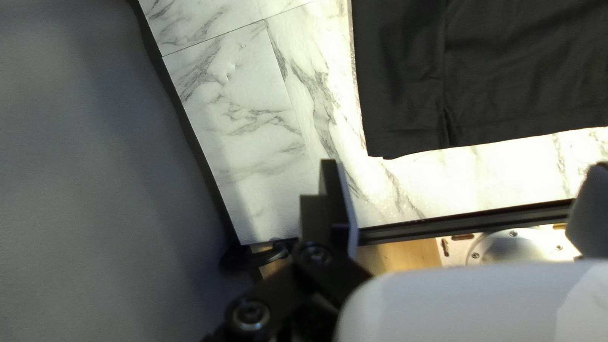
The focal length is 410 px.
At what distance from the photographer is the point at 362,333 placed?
0.072 m

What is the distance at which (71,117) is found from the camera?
1.467 ft

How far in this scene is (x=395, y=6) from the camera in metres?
0.465

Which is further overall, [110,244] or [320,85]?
[320,85]

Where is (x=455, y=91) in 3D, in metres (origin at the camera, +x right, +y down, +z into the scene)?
(0.173, -0.091, 0.488)

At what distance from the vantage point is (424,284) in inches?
3.13

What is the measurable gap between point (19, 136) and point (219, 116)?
248mm

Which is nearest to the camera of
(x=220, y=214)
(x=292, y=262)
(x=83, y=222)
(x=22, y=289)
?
(x=292, y=262)

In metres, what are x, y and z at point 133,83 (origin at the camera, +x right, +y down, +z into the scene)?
(-0.225, -0.116, 0.544)

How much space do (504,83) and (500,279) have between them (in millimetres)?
449

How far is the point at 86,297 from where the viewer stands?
423 millimetres

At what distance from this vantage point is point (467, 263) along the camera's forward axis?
0.557 meters

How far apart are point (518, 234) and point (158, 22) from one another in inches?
21.01

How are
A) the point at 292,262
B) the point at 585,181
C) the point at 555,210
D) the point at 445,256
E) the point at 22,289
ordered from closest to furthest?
the point at 292,262, the point at 585,181, the point at 22,289, the point at 555,210, the point at 445,256

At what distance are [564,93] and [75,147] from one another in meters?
0.532

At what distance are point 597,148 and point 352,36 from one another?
0.302 meters

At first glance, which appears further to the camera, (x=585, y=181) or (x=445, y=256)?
(x=445, y=256)

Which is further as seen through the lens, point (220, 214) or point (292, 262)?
point (220, 214)

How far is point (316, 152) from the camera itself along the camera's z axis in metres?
0.566

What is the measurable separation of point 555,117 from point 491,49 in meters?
0.104

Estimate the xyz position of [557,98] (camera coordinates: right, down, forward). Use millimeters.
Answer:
(274, -78, 467)

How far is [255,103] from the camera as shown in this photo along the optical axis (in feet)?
1.830

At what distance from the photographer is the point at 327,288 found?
0.320ft
